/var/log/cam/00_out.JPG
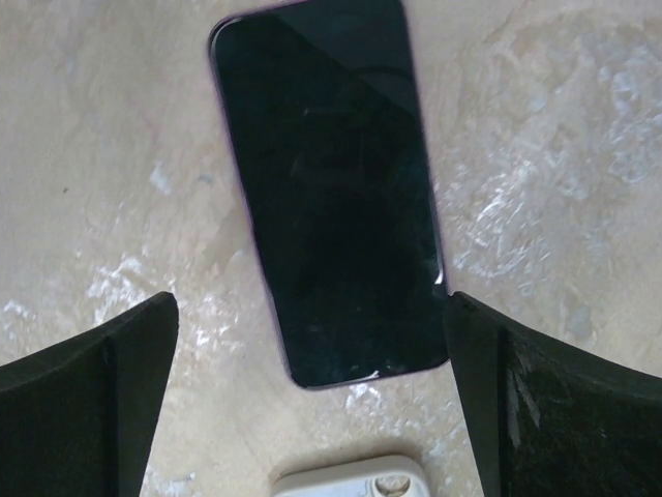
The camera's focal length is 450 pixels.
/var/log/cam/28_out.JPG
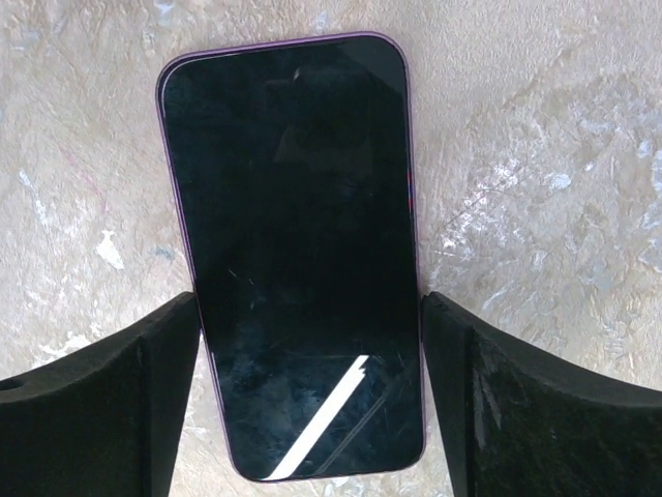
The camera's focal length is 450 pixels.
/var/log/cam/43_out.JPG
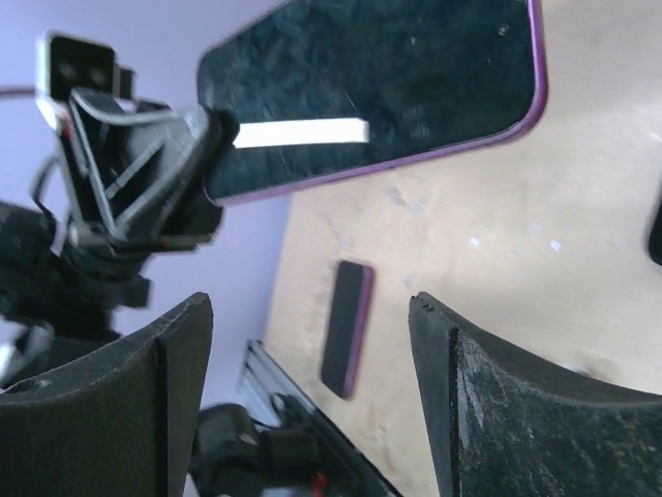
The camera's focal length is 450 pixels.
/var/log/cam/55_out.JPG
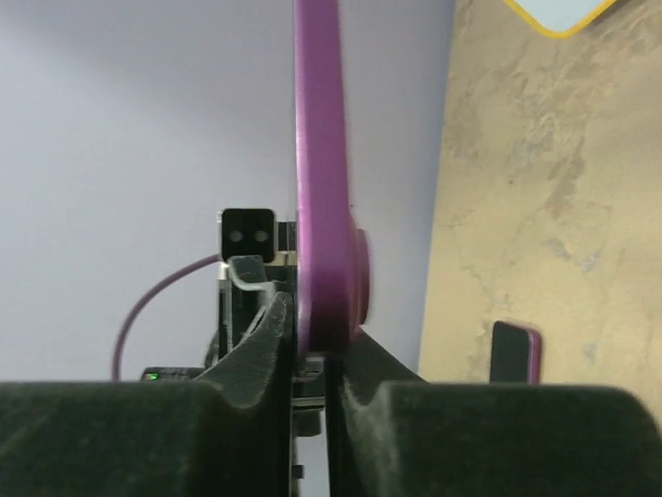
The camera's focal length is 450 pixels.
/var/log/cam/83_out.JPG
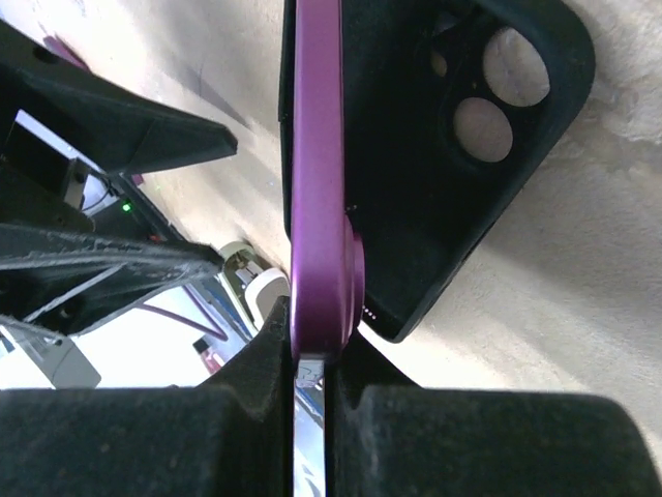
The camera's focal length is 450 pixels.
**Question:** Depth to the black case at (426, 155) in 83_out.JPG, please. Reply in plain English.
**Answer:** The range from the camera to the black case at (426, 155) in 83_out.JPG is 12.3 centimetres.

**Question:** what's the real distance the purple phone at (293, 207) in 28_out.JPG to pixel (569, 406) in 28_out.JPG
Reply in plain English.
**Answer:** As the crow flies, the purple phone at (293, 207) in 28_out.JPG to pixel (569, 406) in 28_out.JPG is 9.1 centimetres.

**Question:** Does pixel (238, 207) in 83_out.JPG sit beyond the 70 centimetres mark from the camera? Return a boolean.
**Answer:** False

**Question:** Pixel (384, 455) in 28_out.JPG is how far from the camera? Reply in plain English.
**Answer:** Looking through the camera, pixel (384, 455) in 28_out.JPG is about 16.1 centimetres away.

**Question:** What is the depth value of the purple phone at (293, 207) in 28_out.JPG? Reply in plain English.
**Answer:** Looking through the camera, the purple phone at (293, 207) in 28_out.JPG is about 13.6 centimetres away.

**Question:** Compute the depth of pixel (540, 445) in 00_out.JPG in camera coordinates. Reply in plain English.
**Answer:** By my estimate, pixel (540, 445) in 00_out.JPG is 8.8 centimetres from the camera.

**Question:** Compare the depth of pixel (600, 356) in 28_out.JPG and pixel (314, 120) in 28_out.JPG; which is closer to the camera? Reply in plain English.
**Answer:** In the depth comparison of pixel (600, 356) in 28_out.JPG and pixel (314, 120) in 28_out.JPG, the closer one is pixel (314, 120) in 28_out.JPG.

